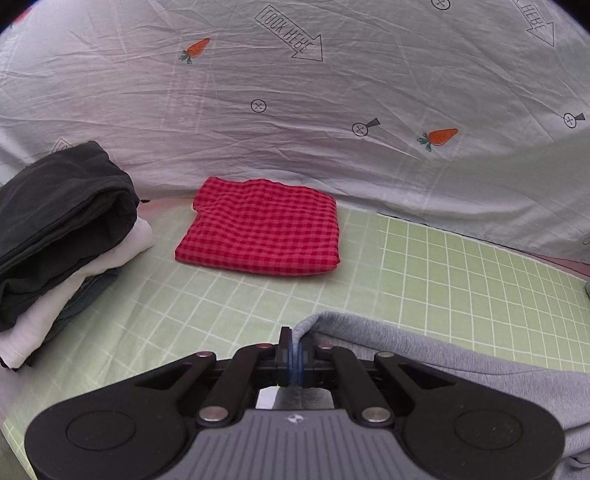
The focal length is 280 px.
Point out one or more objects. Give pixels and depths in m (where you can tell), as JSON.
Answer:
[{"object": "light grey garment", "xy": [461, 366]}, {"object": "folded red checked cloth", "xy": [262, 227], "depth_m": 0.434}, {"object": "carrot-print sheet", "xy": [332, 111], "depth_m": 0.414}, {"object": "green grid mat", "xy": [461, 273], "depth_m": 0.398}]

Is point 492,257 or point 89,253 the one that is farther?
point 492,257

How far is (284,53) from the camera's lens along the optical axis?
356mm

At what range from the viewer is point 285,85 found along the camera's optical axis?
1.308 ft

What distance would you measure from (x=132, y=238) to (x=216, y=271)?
0.520ft

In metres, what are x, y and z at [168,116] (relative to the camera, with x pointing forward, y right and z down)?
(0.442, -0.250, -0.308)

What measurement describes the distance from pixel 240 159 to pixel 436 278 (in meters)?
0.416

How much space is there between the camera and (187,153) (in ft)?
1.603

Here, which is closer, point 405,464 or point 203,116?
point 405,464

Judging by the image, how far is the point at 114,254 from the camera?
0.363 meters

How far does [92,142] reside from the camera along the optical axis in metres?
0.375

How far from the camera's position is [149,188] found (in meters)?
0.499

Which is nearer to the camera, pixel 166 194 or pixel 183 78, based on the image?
pixel 183 78

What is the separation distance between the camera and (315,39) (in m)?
0.326

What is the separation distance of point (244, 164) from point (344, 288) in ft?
1.040

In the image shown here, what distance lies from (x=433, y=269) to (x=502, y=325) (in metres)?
0.147

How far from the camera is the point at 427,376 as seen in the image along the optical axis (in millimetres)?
80

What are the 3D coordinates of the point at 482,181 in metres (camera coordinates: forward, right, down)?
(0.402, 0.339, -0.167)
